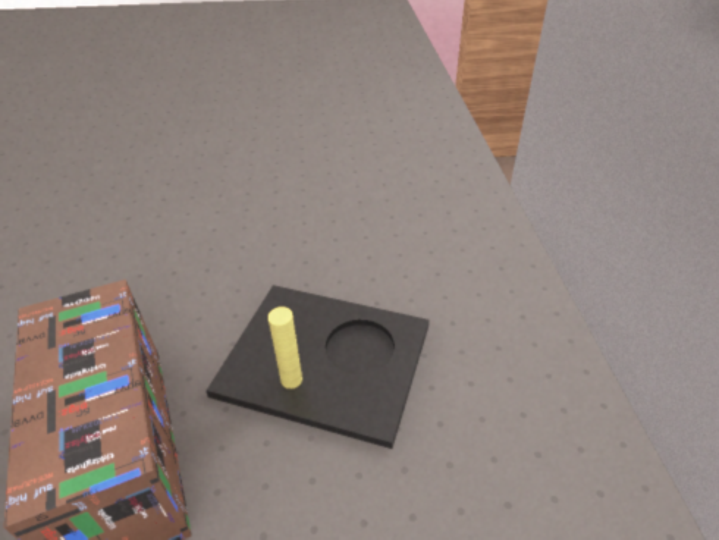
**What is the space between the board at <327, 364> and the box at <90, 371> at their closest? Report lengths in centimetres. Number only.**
2.6

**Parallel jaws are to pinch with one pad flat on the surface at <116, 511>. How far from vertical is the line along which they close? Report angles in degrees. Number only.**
90

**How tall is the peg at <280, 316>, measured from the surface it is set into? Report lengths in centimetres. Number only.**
6.5

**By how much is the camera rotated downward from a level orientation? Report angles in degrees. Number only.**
43

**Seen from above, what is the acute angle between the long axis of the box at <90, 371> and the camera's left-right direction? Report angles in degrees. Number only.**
67

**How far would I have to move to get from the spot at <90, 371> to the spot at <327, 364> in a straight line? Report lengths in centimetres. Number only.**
14.9

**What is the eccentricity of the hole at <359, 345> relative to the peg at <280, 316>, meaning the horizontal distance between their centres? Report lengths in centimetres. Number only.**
5.5

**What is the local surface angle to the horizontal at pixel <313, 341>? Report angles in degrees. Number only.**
0

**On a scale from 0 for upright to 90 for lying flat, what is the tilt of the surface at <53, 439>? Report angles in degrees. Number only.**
90

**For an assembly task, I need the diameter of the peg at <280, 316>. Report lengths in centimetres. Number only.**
1.4

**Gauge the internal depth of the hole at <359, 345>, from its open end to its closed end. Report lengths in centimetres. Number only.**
0.6

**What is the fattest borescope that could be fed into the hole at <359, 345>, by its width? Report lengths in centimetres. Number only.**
5.0

